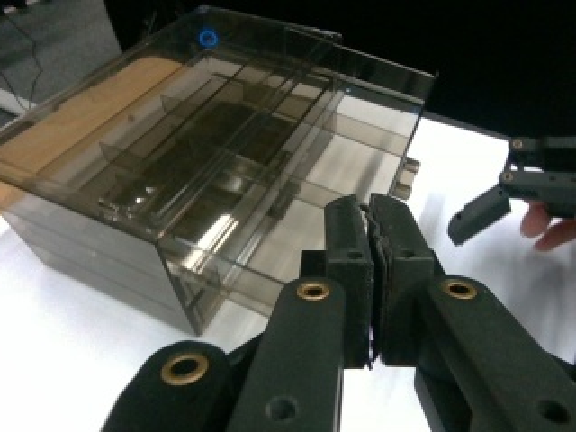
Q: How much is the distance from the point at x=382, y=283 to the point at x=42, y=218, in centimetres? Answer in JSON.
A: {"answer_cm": 21.3}
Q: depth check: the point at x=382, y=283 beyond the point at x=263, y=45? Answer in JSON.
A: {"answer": false}
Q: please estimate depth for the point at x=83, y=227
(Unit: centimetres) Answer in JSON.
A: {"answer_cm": 21.1}
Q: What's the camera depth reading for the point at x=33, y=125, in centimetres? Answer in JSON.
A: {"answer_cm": 25.3}
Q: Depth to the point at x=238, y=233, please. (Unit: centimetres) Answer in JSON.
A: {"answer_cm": 26.9}
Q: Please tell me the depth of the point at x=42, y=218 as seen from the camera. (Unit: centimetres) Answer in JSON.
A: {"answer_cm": 22.7}
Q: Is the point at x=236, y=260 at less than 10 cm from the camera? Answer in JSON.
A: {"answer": false}
